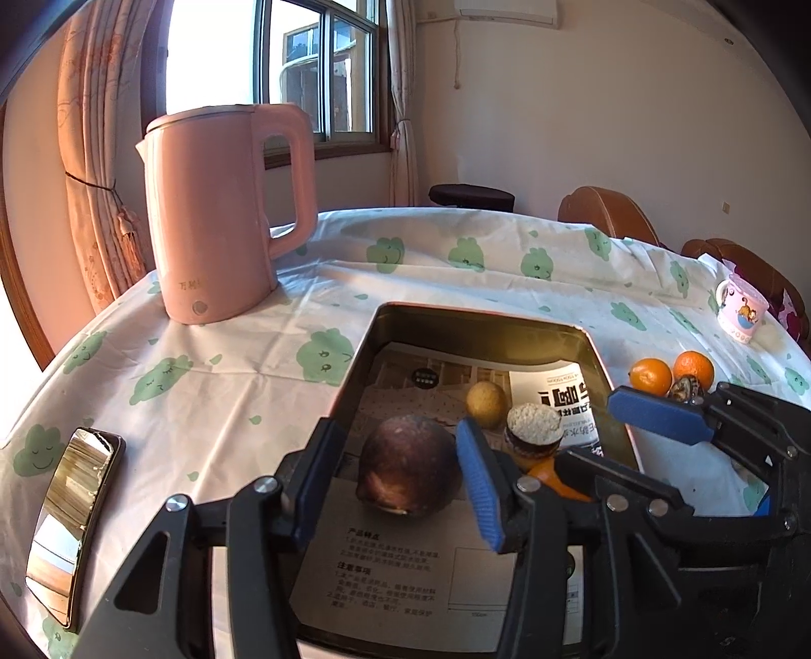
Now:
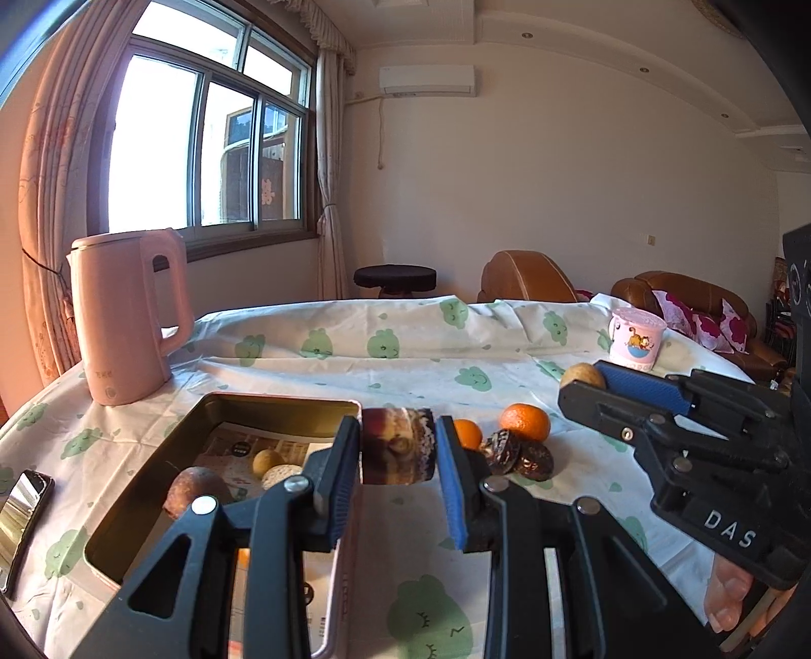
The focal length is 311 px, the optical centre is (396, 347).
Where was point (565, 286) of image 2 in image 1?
[651, 235]
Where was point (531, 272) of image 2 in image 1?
[618, 214]
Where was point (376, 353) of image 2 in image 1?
[529, 272]
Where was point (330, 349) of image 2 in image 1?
[481, 261]
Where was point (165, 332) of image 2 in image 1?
[275, 231]
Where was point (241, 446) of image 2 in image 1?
[424, 375]
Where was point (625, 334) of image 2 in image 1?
[738, 302]
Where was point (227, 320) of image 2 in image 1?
[351, 219]
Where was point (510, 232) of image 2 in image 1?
[590, 168]
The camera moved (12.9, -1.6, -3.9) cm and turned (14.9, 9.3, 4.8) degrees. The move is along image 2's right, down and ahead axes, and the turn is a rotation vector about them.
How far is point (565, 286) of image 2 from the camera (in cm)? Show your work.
In image 1: (651, 235)
Lens distortion: too large to triangulate
Depth by eye ~ 127.7 cm
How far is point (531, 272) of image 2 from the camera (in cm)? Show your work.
In image 1: (618, 214)
Lens distortion: too large to triangulate
Depth by eye ~ 135.8 cm
